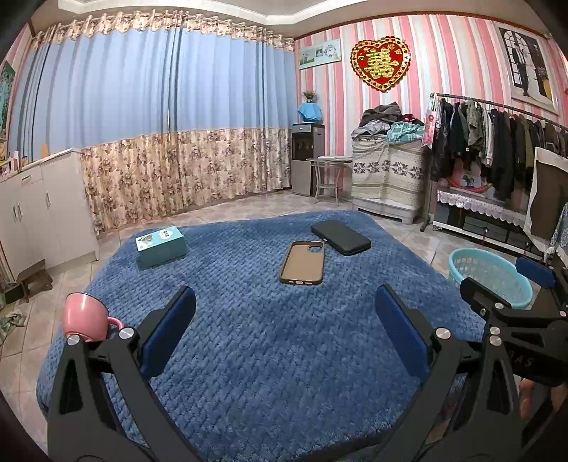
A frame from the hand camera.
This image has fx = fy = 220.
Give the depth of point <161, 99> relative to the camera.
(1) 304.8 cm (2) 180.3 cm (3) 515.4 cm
2
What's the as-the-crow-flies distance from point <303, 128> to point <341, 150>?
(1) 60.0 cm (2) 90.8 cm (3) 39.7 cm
1
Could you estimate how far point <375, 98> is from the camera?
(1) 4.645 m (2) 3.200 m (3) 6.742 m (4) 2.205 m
4
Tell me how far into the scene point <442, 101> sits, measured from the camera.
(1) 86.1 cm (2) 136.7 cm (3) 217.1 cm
2
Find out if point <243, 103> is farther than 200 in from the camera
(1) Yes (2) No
2
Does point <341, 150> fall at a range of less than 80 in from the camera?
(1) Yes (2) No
2
